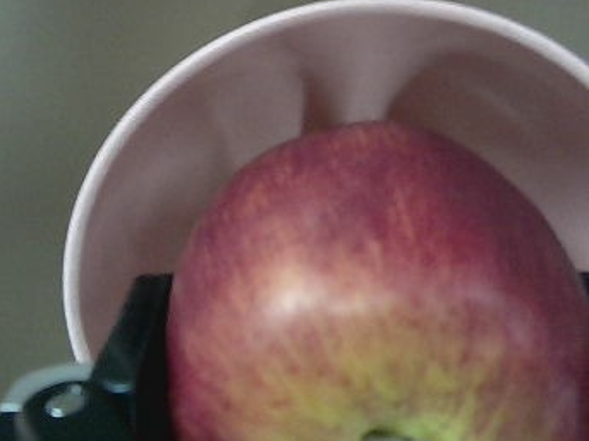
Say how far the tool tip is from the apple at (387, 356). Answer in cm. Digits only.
5.2

